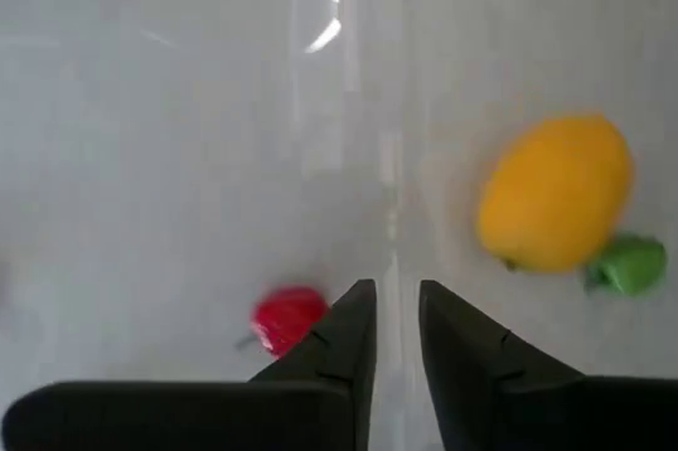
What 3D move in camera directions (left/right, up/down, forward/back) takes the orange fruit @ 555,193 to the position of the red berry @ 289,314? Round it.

11 centimeters to the left; 5 centimeters down; 3 centimeters forward.

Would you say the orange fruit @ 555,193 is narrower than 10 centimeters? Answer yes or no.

Yes.

